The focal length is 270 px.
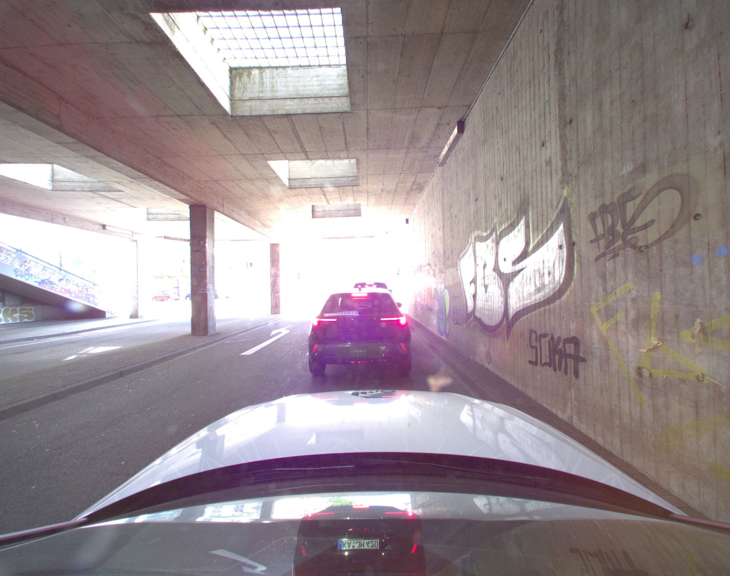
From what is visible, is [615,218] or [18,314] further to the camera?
[18,314]

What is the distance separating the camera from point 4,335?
10.1 meters

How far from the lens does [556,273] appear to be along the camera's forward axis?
2.98 metres

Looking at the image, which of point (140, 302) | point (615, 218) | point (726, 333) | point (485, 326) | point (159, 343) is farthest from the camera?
point (140, 302)

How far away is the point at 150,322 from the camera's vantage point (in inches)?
595

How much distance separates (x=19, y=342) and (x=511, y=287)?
15318mm

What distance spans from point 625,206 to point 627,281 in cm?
59

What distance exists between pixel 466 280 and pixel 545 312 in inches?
105

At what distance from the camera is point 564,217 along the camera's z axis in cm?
282

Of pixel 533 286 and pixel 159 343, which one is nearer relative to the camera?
pixel 533 286

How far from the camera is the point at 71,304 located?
14370 mm

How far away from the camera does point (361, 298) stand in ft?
16.2

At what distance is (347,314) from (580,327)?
301 centimetres

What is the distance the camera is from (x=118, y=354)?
6094 millimetres

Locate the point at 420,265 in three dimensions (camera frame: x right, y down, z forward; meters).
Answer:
(1.98, -0.80, 10.82)

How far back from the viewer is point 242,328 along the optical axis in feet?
33.8

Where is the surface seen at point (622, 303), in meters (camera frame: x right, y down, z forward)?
(2.05, 0.14, 2.22)

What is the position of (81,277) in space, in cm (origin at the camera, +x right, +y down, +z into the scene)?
(-1686, -53, 1596)

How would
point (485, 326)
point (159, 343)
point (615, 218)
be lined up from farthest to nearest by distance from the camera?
point (159, 343) > point (485, 326) > point (615, 218)

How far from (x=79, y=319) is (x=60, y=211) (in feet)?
24.5

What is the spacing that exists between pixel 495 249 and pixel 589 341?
2146 millimetres

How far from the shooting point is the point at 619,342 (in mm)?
2239

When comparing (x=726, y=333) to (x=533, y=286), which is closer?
(x=726, y=333)
